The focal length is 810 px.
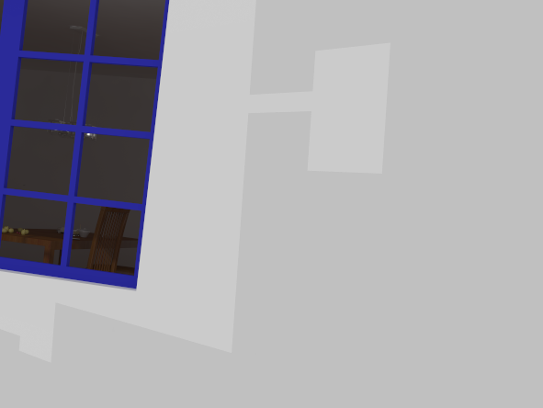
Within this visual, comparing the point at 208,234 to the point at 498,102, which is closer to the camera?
the point at 498,102

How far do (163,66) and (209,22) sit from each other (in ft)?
0.95

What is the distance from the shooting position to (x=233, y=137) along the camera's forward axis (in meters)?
3.61

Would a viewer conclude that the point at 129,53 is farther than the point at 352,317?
Yes

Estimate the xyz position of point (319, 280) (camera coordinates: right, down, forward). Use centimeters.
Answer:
(20, 33, 348)

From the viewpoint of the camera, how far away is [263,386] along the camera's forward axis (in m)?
3.52

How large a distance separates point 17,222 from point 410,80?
289 inches

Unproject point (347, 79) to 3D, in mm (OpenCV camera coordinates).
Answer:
(326, -531, 3482)

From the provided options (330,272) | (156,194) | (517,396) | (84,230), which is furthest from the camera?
(84,230)

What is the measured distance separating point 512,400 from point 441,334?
1.24ft

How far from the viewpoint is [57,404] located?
12.4 ft

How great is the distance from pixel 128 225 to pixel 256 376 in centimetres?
608

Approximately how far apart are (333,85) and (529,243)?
41.3 inches

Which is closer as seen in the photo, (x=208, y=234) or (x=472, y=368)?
(x=472, y=368)

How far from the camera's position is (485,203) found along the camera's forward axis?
3309 millimetres

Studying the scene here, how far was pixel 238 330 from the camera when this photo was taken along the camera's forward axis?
356 cm

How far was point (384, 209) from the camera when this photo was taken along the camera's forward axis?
11.2 feet

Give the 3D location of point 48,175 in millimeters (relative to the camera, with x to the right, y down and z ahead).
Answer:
(-2636, -329, 9681)

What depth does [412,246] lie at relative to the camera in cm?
338

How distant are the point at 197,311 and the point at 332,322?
611 millimetres

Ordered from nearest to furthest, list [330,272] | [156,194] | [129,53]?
[330,272], [156,194], [129,53]

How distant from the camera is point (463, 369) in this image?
10.8ft

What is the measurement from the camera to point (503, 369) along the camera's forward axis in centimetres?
326
